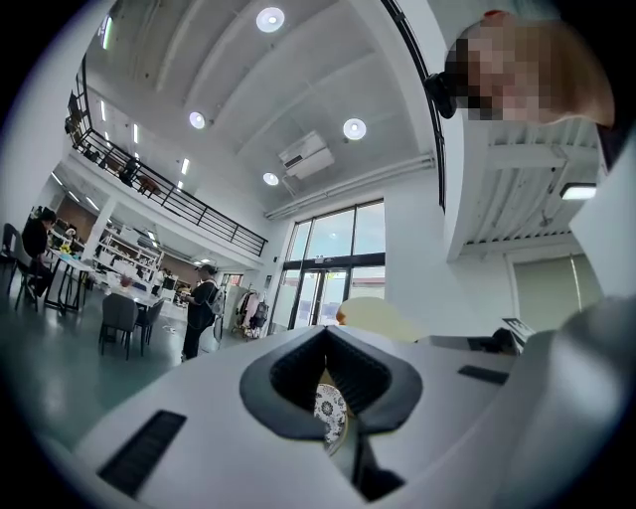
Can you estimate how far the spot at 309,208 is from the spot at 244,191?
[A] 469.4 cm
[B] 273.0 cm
[B]
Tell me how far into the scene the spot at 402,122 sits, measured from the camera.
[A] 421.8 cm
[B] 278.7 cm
[B]
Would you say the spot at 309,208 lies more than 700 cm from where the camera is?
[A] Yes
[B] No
[B]
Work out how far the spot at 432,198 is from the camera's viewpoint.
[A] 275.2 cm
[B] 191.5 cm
[A]
